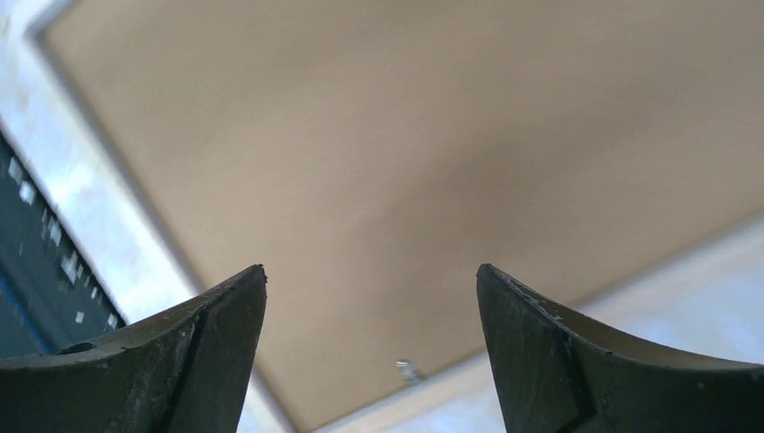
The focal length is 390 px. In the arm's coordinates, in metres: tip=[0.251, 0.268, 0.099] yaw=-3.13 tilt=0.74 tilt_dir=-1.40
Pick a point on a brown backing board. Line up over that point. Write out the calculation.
Brown backing board: pixel (367, 143)
Where the gripper would land: (393, 235)
Gap right in the image ≈ -0.015 m
Gap up in the image ≈ 0.052 m
Image right, in the arm's axes = (cos(yaw), sin(yaw)) = (cos(-3.13), sin(-3.13)) = (-1.000, -0.012)
Image up, in the arm's axes = (-sin(yaw), cos(yaw)) = (0.012, -1.000)
Move = gap right × image right + gap up × image up = -0.015 × (-1.000, -0.012) + 0.052 × (0.012, -1.000) = (0.016, -0.052) m
Goal = tip + move = (0.251, 0.268) + (0.016, -0.052) = (0.267, 0.216) m
Length of the move = √(0.016² + (-0.052)²) = 0.054 m
Lined up before moving (within 0.02 m)? 0.054 ≥ 0.02, so no
